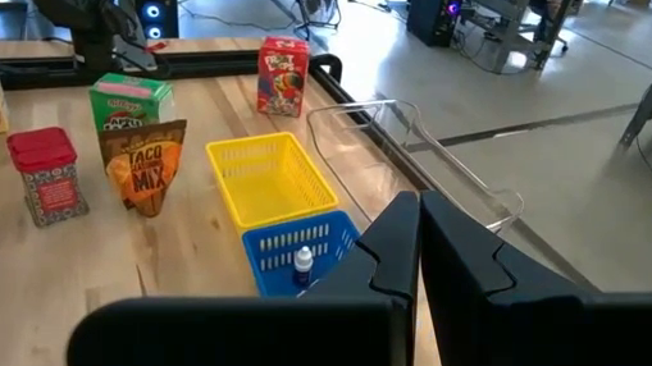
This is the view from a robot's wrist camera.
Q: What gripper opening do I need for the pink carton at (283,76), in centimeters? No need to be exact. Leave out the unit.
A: 7
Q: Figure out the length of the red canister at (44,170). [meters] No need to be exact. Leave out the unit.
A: 0.10
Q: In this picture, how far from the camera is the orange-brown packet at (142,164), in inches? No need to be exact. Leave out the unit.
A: 18
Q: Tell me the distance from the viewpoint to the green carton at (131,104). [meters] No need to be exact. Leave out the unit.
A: 0.46
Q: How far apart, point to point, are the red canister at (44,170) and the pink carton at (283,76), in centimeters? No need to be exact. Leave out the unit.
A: 34
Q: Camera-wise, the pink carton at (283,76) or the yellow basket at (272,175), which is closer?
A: yellow basket
